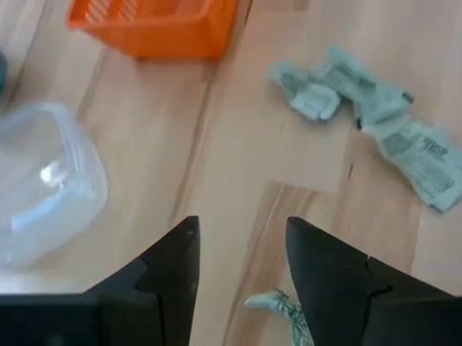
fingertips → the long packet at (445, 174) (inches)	4.9
